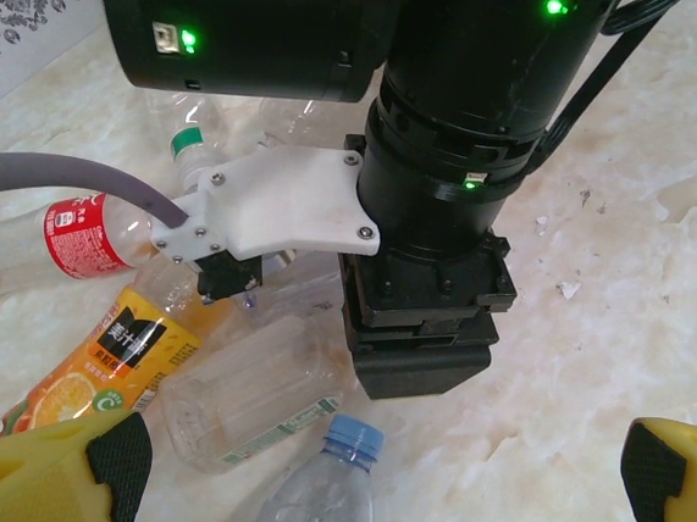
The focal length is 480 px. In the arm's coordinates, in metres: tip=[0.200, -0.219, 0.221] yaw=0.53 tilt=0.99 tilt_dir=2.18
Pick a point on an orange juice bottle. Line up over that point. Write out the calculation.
Orange juice bottle: at (109, 356)
Spot straight below the gripper: (432, 508)
Gap right in the picture ≈ -0.185 m
Gap up in the picture ≈ 0.077 m
Picture right, in the arm's axes = (cos(yaw), sin(yaw)) = (cos(0.53), sin(0.53)) = (0.863, 0.506)
Picture up, in the arm's axes = (-sin(yaw), cos(yaw)) = (-0.506, 0.863)
Move = gap right × picture right + gap up × picture up = -0.185 × (0.863, 0.506) + 0.077 × (-0.506, 0.863) = (-0.199, -0.027) m
Target = tip + move = (0.200, -0.219) + (-0.199, -0.027) = (0.001, -0.246) m
Distance to move = √((-0.199)² + (-0.027)²) = 0.201 m
Lined up before moving (within 0.02 m)? 0.201 ≥ 0.02, so no
